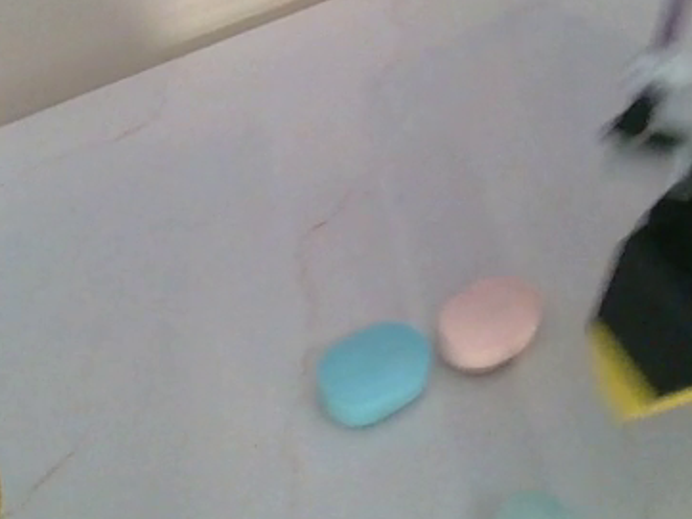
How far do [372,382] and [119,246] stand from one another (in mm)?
193

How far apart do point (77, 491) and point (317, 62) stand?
374 mm

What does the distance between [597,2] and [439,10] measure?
14.8 cm

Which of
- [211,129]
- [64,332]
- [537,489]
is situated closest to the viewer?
[537,489]

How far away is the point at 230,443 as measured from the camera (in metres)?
0.379

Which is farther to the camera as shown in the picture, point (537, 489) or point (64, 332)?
point (64, 332)

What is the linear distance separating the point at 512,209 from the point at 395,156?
9.1cm

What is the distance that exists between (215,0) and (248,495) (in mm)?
429

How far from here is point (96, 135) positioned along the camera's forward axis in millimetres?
543

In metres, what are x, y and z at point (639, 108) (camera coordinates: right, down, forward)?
(0.123, -0.063, 0.308)

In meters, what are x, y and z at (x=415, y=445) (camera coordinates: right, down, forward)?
(0.034, 0.089, 0.376)

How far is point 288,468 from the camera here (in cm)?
37.0

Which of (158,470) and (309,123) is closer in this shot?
(158,470)

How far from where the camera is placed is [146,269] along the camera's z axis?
456mm

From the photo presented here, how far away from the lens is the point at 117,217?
19.14 inches

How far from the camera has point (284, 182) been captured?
50.5 centimetres

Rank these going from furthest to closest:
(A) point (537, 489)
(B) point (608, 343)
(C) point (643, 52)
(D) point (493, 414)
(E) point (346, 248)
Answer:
1. (C) point (643, 52)
2. (E) point (346, 248)
3. (D) point (493, 414)
4. (A) point (537, 489)
5. (B) point (608, 343)

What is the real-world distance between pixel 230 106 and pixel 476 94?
18.8cm

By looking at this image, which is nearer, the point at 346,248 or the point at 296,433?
the point at 296,433

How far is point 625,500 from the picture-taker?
1.169ft

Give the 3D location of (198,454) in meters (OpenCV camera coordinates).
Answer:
(-0.071, 0.093, 0.376)

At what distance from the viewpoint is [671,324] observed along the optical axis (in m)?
0.253

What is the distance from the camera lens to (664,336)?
0.838 feet
